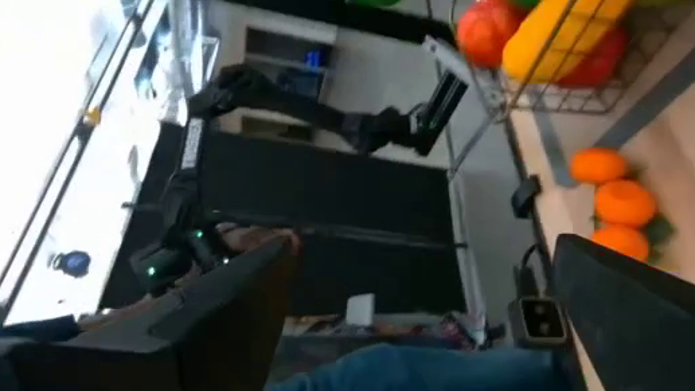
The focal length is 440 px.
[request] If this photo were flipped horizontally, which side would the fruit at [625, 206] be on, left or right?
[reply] Left
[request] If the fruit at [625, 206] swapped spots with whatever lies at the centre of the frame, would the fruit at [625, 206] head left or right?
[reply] Left
